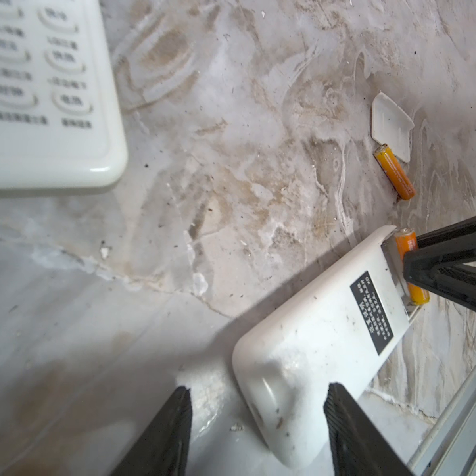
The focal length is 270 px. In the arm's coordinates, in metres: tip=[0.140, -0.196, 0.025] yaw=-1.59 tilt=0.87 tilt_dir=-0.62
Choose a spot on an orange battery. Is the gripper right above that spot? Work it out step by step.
Orange battery: at (388, 162)
Where the gripper would land: (245, 400)
Offset right in the picture ≈ 0.121 m
Offset up in the picture ≈ 0.128 m
Picture right, in the arm's axes = (cos(yaw), sin(yaw)) = (cos(-1.59), sin(-1.59)) = (-0.019, -1.000)
Picture up, in the arm's axes = (-sin(yaw), cos(yaw)) = (1.000, -0.019)
Move = offset right · picture right + offset up · picture up = 0.121 · (-0.019, -1.000) + 0.128 · (1.000, -0.019) = (0.126, -0.123) m
Goal = tip + move = (0.140, -0.196) + (0.126, -0.123) = (0.266, -0.319) m
Length of the move = √(0.126² + (-0.123)²) = 0.176 m
Lined up (within 0.02 m)? 0.176 ≥ 0.02, so no
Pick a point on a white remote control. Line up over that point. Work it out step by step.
White remote control: at (2, 113)
Where the gripper would land: (245, 400)
Offset right in the picture ≈ -0.076 m
Offset up in the picture ≈ 0.075 m
Picture right, in the arm's axes = (cos(yaw), sin(yaw)) = (cos(-1.59), sin(-1.59)) = (-0.019, -1.000)
Picture up, in the arm's axes = (-sin(yaw), cos(yaw)) = (1.000, -0.019)
Move = offset right · picture right + offset up · picture up = -0.076 · (-0.019, -1.000) + 0.075 · (1.000, -0.019) = (0.076, 0.075) m
Goal = tip + move = (0.140, -0.196) + (0.076, 0.075) = (0.216, -0.121) m
Length of the move = √(0.076² + 0.075²) = 0.107 m
Lined up before the move (within 0.02 m)? 0.107 ≥ 0.02, so no
